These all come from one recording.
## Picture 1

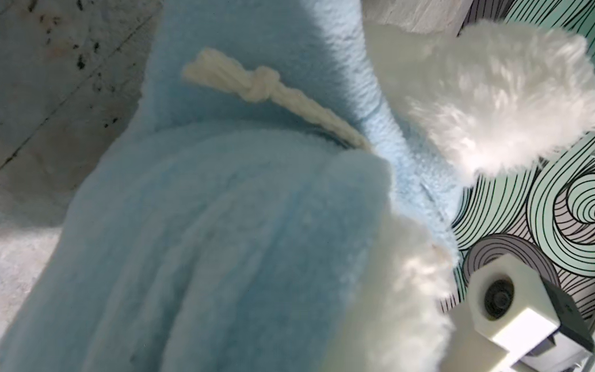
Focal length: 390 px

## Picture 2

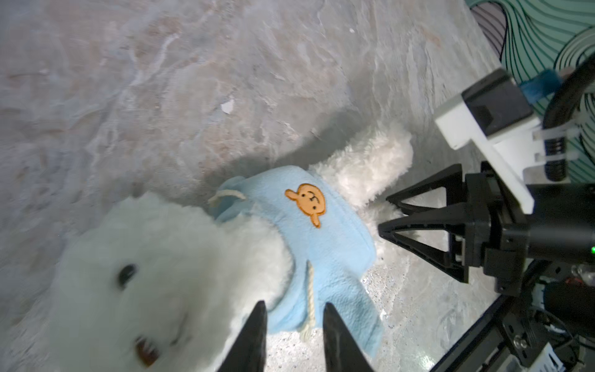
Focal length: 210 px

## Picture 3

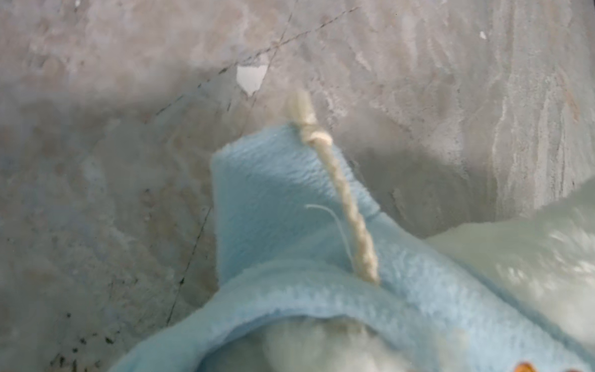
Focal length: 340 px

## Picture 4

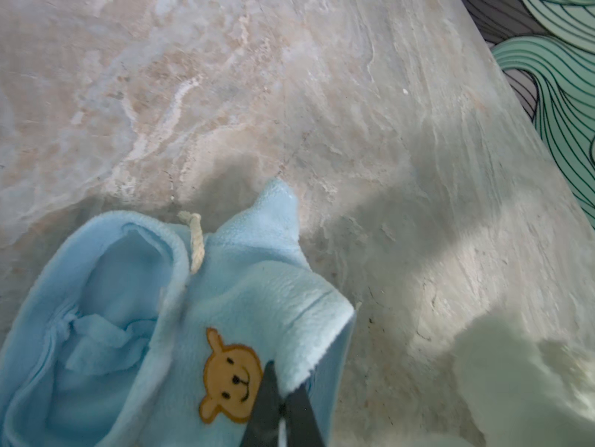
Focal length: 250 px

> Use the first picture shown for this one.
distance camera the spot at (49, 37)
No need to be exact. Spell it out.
twelve centimetres
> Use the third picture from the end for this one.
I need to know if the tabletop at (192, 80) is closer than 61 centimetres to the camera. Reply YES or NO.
YES
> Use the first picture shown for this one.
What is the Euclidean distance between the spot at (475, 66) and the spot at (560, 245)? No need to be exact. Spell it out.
sixty-nine centimetres
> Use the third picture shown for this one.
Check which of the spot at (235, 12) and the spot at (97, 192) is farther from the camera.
the spot at (235, 12)
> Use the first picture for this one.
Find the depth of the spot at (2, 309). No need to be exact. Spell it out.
fifteen centimetres
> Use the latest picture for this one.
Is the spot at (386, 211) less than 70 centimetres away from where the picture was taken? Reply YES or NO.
YES
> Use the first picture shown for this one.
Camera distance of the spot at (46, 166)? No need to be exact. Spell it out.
fourteen centimetres
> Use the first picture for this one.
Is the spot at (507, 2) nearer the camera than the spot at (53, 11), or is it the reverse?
the spot at (53, 11)
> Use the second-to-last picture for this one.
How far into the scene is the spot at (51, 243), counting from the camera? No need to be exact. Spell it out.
thirteen centimetres
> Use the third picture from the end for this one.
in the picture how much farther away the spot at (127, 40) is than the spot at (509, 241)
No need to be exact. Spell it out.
eleven centimetres
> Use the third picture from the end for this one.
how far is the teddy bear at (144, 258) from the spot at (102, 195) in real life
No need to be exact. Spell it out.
fifteen centimetres
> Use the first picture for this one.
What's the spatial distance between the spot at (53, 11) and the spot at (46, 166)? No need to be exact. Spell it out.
five centimetres
